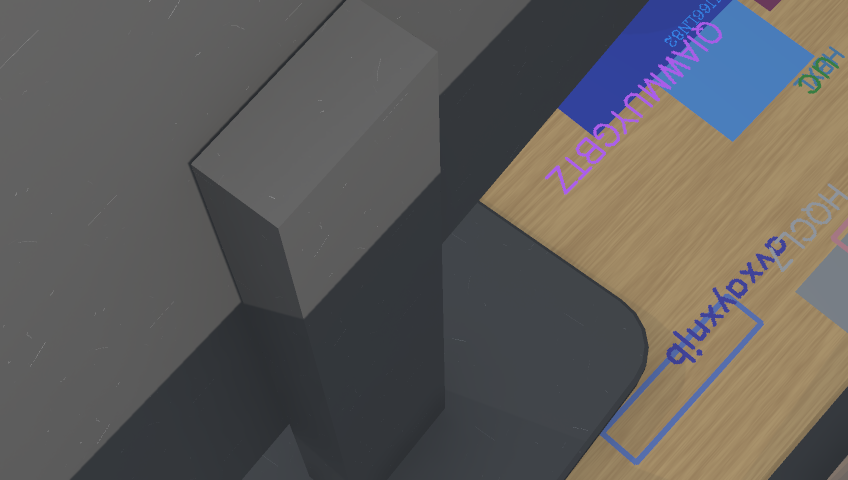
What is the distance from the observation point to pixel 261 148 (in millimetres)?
303

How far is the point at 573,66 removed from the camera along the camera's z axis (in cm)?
52.0

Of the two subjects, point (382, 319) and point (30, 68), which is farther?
point (382, 319)

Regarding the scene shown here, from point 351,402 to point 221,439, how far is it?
0.141 ft

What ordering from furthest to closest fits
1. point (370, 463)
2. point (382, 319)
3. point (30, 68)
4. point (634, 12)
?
point (634, 12), point (370, 463), point (382, 319), point (30, 68)

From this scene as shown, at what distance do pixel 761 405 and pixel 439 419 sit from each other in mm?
132

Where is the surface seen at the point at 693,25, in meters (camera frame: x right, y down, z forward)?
(0.124, -0.099, 0.641)

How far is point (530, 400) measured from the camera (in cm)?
55.9

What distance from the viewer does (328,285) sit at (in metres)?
0.345

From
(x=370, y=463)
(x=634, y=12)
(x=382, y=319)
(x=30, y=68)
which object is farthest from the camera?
(x=634, y=12)

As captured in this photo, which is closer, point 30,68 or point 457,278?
point 30,68

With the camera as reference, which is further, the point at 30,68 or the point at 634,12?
the point at 634,12

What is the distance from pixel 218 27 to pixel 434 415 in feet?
0.971

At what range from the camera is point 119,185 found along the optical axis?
28.4 centimetres

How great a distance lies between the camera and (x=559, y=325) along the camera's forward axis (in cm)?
57.2

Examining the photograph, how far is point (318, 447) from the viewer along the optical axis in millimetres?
480

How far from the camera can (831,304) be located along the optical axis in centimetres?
58.4

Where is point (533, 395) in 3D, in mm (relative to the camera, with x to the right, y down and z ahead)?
(44, 63, 560)

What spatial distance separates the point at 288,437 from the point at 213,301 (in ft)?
0.663

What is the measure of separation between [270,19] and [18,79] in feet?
0.245

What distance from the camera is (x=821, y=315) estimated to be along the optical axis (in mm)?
582

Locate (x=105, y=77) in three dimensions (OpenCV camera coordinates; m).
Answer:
(-0.058, -0.030, 0.255)

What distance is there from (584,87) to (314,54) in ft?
1.090
